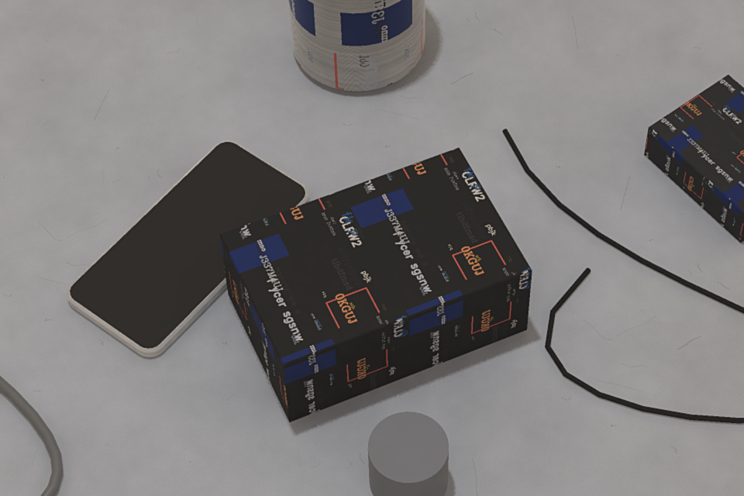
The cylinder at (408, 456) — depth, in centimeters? Roughly 106.3cm.
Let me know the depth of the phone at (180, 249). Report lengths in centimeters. Roughly 118.4cm.
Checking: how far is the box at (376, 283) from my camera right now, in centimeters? Roughly 109.8cm.
